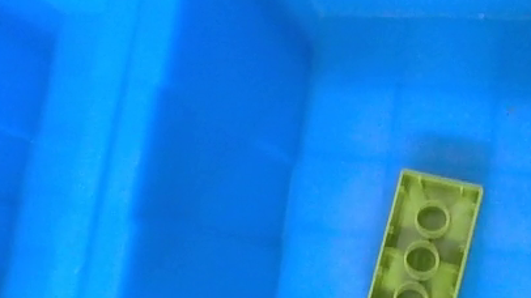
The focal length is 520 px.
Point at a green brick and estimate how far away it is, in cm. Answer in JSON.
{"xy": [415, 289], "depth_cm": 18.9}
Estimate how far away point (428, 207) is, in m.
0.19
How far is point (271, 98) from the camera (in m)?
0.20
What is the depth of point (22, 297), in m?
0.26
